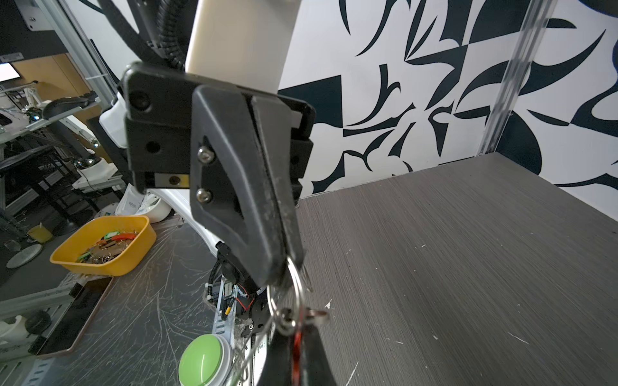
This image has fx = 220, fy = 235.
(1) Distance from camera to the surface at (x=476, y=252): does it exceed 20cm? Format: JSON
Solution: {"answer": true}
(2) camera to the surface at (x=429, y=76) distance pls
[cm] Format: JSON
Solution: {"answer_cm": 58.2}
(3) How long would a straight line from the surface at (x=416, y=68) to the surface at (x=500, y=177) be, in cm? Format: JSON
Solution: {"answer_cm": 35.7}
